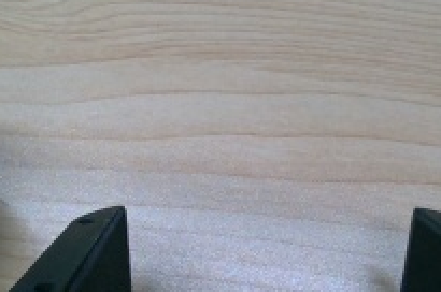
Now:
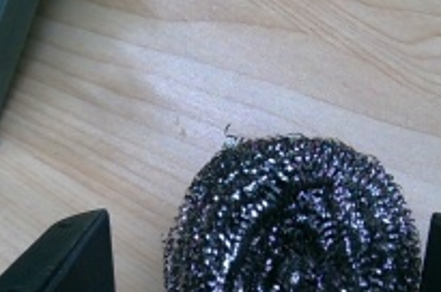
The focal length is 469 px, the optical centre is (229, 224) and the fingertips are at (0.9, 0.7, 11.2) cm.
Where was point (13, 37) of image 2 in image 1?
out of view
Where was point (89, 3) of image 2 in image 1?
out of view
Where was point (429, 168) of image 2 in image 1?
[54, 92]
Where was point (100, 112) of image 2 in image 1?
out of view
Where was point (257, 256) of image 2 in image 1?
out of view
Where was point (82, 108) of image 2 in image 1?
out of view
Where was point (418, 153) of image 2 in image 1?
[41, 83]
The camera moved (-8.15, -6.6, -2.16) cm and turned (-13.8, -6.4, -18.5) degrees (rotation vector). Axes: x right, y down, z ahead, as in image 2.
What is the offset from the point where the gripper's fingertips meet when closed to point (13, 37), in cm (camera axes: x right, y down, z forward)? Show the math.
Same point in image 1: out of view, so can't triangulate
Estimated depth ≈ 13.9 cm
Right of the camera = (x - centre x) * depth / focal length = (13 - 229) * 13.9 / 469 = -6.4 cm
Down from the camera = (y - centre y) * depth / focal length = (37 - 224) * 13.9 / 469 = -5.5 cm
From the fingertips = (right, down, depth) - fingertips = (-6.4, -5.5, 13.9) - (0.9, 0.7, 11.2) = (-7.3, -6.2, 2.7) cm
Between the fingers? no
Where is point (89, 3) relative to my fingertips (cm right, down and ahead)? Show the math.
Same point in image 1: out of view, so can't triangulate
Estimated depth ≈ 16.4 cm
Right of the camera = (x - centre x) * depth / focal length = (89 - 229) * 16.4 / 469 = -4.9 cm
Down from the camera = (y - centre y) * depth / focal length = (3 - 224) * 16.4 / 469 = -7.7 cm
From the fingertips = (right, down, depth) - fingertips = (-4.9, -7.7, 16.4) - (0.9, 0.7, 11.2) = (-5.8, -8.4, 5.2) cm
Between the fingers? no
